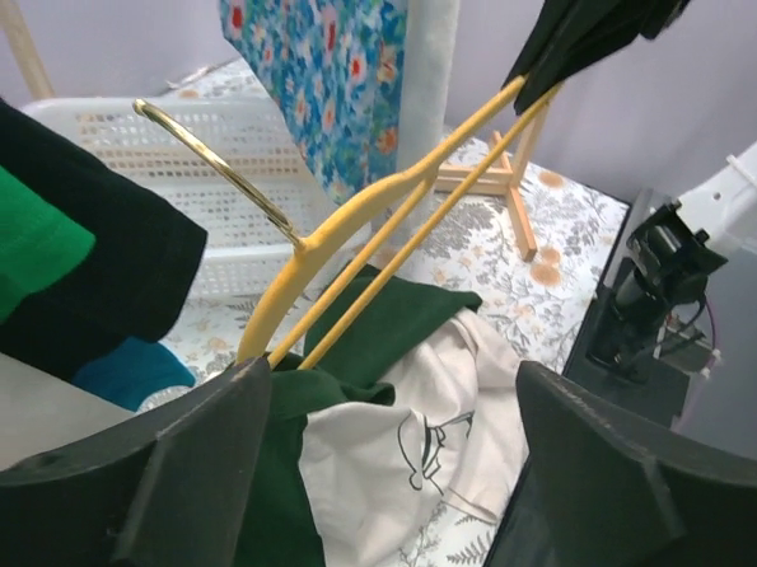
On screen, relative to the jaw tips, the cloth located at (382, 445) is lower.
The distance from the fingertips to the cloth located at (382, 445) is 0.23 m.
